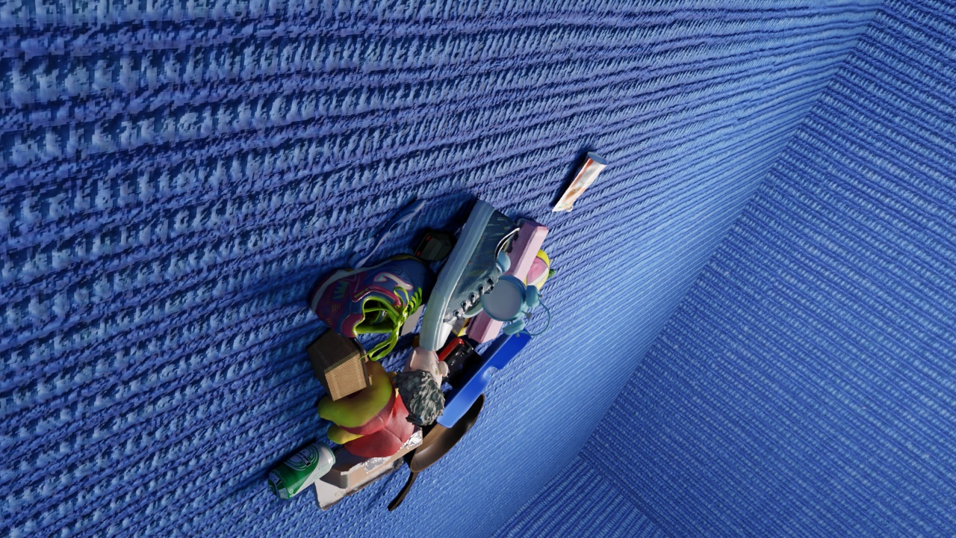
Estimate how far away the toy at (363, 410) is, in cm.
111.9
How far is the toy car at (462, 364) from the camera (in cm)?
128.5
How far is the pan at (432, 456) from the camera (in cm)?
153.0
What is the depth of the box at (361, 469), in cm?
124.1
